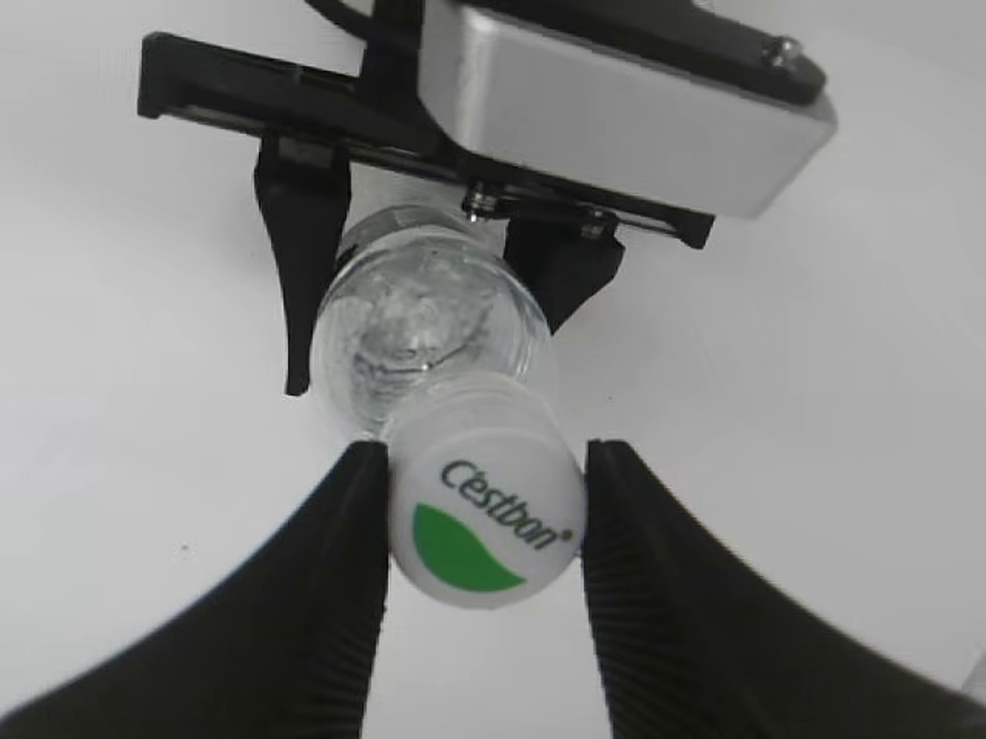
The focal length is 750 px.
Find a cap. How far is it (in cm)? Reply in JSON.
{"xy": [484, 521], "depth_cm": 11.7}
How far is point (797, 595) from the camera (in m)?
0.395
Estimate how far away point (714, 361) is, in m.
0.346
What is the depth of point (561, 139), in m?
0.136
